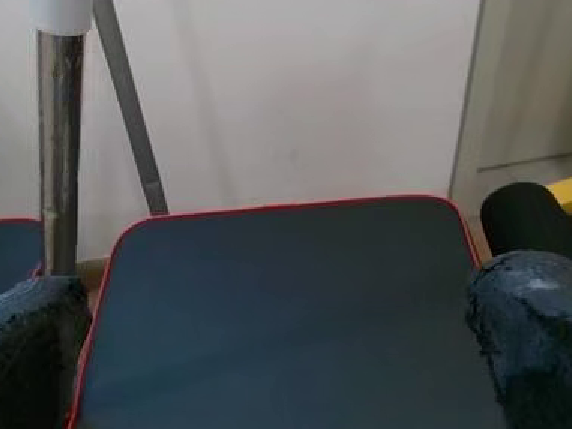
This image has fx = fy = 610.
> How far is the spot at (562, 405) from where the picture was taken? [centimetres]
Its depth is about 8.1 cm.
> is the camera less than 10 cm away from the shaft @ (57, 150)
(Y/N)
N
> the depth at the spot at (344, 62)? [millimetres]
Roughly 836 mm.
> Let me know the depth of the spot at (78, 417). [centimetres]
Maybe 38.2 cm.
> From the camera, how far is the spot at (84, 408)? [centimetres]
Roughly 38.5 cm from the viewpoint.
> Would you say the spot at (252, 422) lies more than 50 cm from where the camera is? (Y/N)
N
